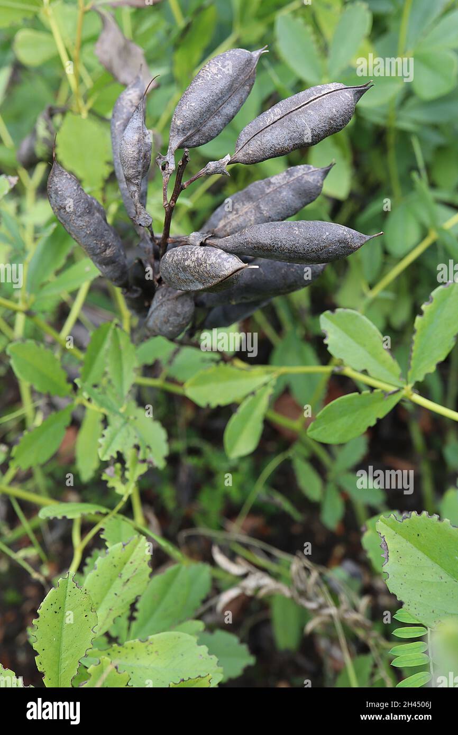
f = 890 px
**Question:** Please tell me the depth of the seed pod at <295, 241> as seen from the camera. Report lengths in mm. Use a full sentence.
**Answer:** The seed pod at <295, 241> appears at a camera distance of 226 mm.

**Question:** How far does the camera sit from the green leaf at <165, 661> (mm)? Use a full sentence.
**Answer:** The picture puts the green leaf at <165, 661> at a depth of 259 mm.

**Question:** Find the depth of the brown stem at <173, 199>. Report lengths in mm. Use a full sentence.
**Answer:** From where the picture was taken, the brown stem at <173, 199> is about 229 mm away.

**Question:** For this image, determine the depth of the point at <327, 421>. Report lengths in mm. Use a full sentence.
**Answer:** The scene depth at the point at <327, 421> is 282 mm.

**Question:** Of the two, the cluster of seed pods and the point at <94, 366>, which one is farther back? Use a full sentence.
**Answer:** As for the cluster of seed pods and the point at <94, 366>, the farther away is the point at <94, 366>.

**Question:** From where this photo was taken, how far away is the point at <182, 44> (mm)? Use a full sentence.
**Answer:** The camera is separated from the point at <182, 44> by 361 mm.

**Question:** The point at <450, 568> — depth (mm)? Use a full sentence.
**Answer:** The camera sees the point at <450, 568> at a depth of 243 mm.

